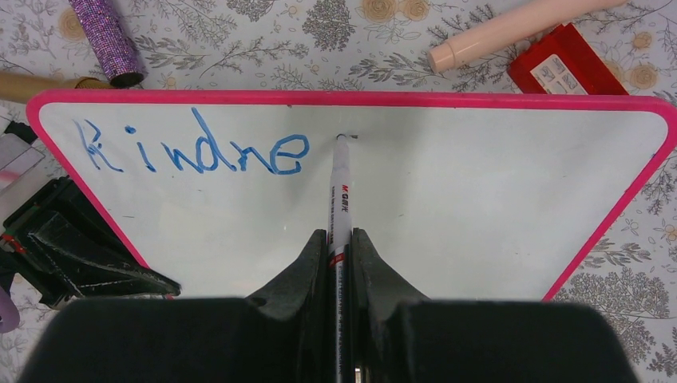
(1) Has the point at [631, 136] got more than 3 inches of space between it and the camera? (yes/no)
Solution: Yes.
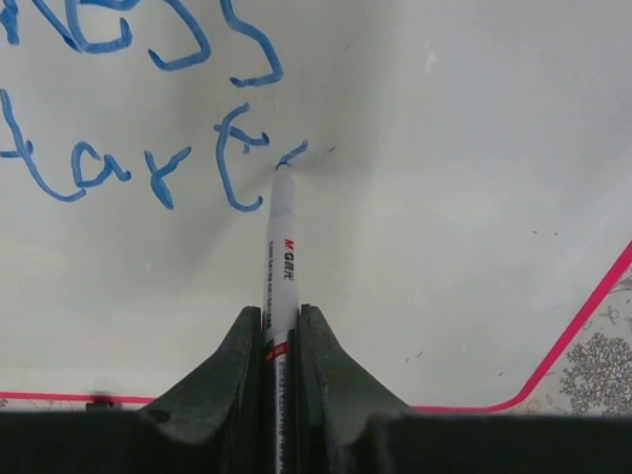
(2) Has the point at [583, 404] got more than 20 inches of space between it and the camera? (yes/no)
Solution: No.
